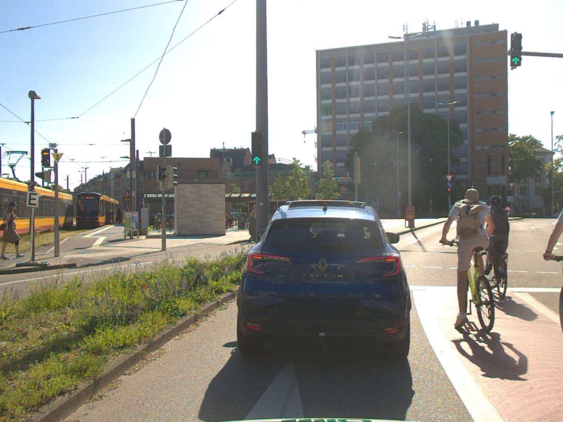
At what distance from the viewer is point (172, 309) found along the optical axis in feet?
24.2

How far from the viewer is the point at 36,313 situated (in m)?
7.08

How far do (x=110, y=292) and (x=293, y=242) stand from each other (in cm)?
426

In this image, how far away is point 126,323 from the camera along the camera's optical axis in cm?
673

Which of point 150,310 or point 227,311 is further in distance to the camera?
point 227,311

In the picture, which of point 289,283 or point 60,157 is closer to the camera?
point 289,283

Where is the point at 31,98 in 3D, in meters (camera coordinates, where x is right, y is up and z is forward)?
(-7.03, 3.01, 16.15)

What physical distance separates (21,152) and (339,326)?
127ft

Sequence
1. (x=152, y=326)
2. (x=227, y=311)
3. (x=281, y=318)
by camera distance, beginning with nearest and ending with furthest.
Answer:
(x=281, y=318) → (x=152, y=326) → (x=227, y=311)

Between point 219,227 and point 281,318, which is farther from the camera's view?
point 219,227

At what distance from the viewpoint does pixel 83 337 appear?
20.0 feet

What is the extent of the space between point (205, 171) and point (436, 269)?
58126 mm

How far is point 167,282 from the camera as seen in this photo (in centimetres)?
891

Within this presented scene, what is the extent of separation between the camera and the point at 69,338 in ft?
19.7

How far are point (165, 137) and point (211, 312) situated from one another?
15389mm

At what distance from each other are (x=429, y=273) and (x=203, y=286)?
6268mm

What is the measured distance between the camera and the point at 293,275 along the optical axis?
5.40 meters

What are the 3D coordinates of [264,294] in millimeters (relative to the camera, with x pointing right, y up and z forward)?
(-166, -762, 5429)

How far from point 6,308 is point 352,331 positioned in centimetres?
485

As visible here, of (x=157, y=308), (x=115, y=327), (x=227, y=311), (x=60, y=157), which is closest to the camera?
(x=115, y=327)

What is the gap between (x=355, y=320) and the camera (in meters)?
5.28

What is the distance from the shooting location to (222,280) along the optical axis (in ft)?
31.8

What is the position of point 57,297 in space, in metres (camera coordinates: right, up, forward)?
(-2.99, -1.11, 7.69)
